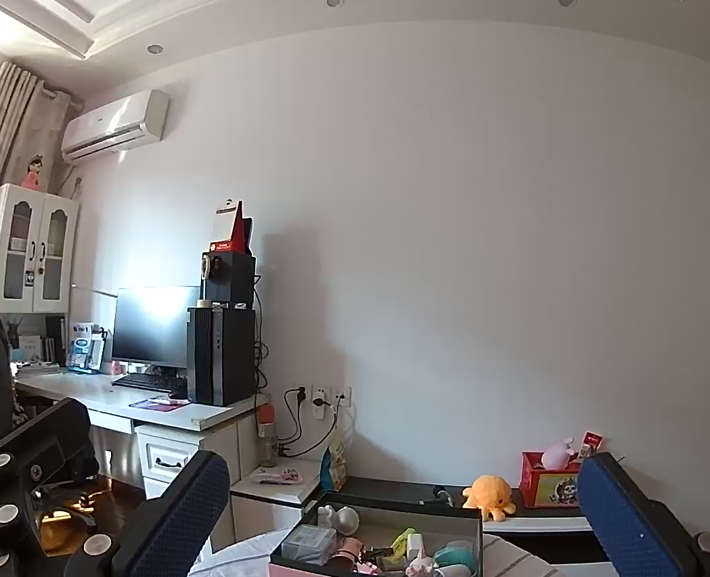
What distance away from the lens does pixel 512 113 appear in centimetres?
165.8

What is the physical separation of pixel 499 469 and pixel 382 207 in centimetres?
119.2

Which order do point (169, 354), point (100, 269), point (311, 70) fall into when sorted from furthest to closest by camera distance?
point (100, 269), point (311, 70), point (169, 354)

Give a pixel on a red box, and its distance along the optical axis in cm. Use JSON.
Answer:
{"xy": [547, 483], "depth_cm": 126.5}

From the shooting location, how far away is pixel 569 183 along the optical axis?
156.9 cm

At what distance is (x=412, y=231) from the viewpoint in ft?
5.566

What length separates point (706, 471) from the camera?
49.34 inches

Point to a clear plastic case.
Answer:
(308,542)

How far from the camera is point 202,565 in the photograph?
477mm

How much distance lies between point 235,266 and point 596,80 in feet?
6.030

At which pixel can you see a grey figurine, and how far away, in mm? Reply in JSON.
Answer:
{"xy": [341, 519], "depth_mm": 605}

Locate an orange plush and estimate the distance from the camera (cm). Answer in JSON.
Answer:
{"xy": [490, 497], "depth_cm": 123.2}

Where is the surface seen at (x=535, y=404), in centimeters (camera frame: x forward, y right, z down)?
(150.0, 71.5, 45.4)

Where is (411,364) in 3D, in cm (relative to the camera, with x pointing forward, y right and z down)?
(163.2, 22.2, 30.4)

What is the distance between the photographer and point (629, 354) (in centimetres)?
143.0

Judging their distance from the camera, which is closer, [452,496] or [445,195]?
[452,496]

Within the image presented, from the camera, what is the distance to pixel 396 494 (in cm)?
144.3

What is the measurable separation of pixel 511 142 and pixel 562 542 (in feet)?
5.259

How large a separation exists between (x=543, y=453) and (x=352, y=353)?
87.4 cm

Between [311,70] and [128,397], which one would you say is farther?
[311,70]

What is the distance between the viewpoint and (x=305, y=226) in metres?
1.807
